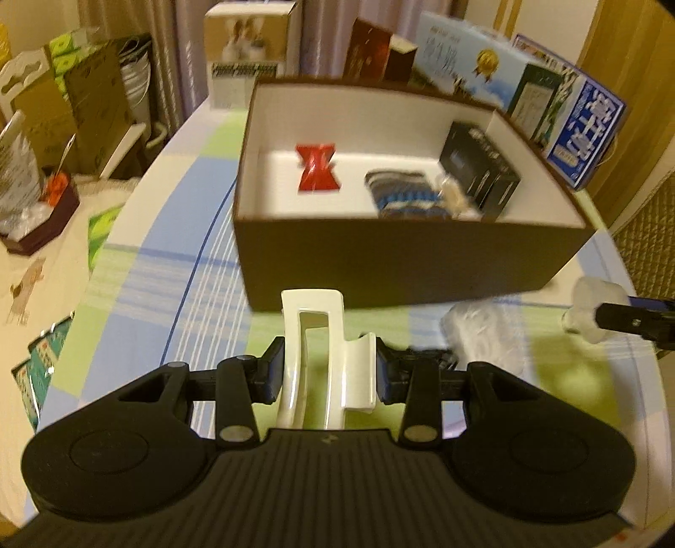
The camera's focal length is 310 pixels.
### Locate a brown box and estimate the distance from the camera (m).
<380, 261>, 0.233 metres

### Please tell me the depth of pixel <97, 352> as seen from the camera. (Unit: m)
0.229 metres.

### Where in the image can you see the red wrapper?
<317, 167>

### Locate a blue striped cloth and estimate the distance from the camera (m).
<407, 198>, 0.351 metres

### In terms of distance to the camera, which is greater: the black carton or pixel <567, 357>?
The black carton.

